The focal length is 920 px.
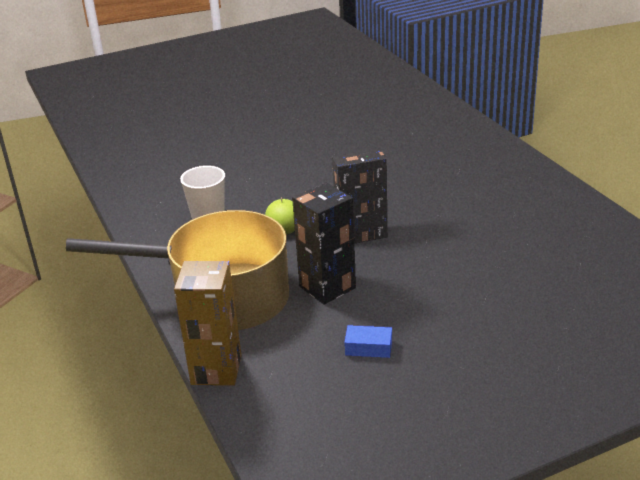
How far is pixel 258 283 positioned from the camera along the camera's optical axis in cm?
150.0

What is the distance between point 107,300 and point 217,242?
111.0 cm

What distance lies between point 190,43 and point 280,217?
1.08 m

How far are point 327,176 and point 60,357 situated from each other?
0.99 metres

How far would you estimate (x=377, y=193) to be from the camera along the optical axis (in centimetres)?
168.6

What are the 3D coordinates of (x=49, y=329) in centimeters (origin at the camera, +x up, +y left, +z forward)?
(-25.0, 75.5, 257.2)

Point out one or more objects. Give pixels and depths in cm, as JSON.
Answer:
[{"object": "box", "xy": [208, 322], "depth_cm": 135.7}, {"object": "block", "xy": [368, 341], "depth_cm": 145.3}]

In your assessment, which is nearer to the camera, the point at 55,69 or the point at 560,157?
the point at 55,69

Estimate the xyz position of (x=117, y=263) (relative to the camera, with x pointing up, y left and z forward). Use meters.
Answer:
(-0.072, 0.622, 2.827)

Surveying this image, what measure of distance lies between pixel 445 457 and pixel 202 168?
2.553ft

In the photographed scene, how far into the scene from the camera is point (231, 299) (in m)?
1.40

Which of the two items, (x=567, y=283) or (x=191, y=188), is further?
(x=191, y=188)

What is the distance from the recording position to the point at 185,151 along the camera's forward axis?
2.08 m

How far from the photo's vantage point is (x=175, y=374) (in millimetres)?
2387

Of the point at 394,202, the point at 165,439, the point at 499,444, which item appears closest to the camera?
the point at 499,444

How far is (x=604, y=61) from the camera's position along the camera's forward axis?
389.8 cm

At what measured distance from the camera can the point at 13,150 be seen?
3500mm

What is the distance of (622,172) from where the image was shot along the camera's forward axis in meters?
3.12
